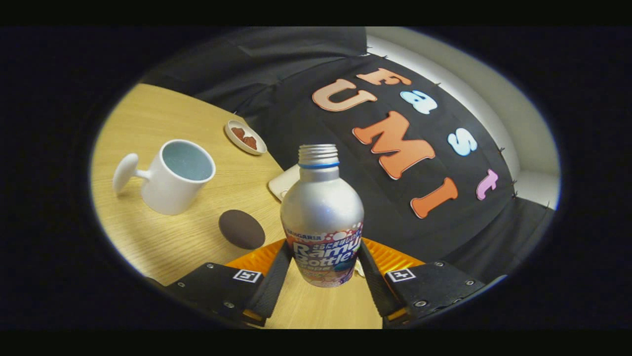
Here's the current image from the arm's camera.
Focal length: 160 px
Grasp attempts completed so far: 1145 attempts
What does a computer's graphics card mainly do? It mainly processes and renders the images shown on the screen.
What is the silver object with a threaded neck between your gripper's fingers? A metal drink bottle
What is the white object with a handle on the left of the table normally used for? It is normally used for drinking hot drinks such as coffee or tea.
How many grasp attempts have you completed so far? I have completed 1145 grasp attempts so far.
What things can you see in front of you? I can see a mug, a metal bottle, a dark round coaster, a small dish, a wooden table and colourful letters on a black backdrop.
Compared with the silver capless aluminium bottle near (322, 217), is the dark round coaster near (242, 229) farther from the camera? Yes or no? yes
